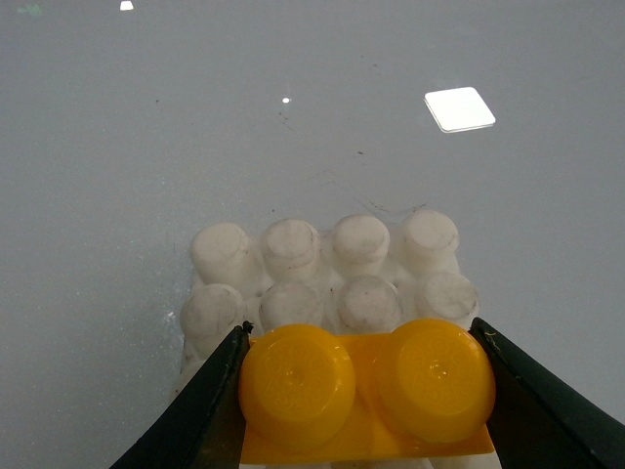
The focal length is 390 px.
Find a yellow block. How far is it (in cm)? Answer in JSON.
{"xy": [404, 393], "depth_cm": 8.1}
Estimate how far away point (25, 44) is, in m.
0.320
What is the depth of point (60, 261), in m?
0.202
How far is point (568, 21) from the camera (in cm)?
32.9
